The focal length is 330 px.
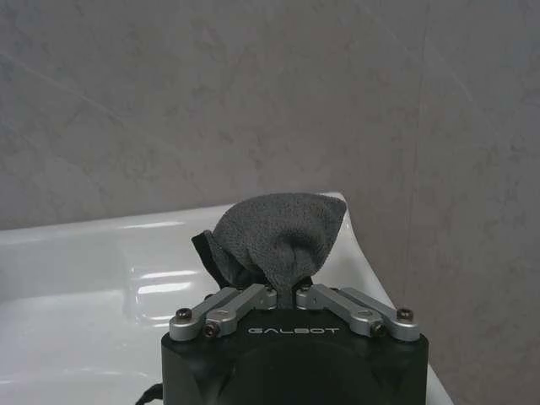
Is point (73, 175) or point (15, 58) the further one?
point (73, 175)

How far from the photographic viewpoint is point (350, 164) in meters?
0.326

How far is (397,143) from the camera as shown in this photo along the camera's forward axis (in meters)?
0.321

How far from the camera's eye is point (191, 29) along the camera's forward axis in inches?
10.59

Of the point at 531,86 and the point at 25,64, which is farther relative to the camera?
the point at 531,86

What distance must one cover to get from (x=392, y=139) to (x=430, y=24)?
0.103 metres

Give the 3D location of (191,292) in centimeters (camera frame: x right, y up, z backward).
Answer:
(-6.5, -7.9, -29.5)

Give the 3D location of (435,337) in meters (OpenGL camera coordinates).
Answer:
(0.229, -0.177, -0.430)

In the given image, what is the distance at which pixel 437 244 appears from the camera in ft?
1.221

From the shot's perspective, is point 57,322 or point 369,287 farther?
point 57,322

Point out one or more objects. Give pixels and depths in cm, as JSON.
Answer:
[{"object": "dark grey towel", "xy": [278, 240], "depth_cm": 17.2}]

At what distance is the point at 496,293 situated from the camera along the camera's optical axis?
16.01 inches

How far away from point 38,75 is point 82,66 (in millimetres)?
38

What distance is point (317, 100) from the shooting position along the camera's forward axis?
0.983 feet

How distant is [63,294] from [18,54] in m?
0.223

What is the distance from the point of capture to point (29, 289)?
1.068 ft

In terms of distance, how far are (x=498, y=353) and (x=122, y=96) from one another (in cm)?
56.8

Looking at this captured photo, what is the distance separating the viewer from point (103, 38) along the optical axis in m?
0.267
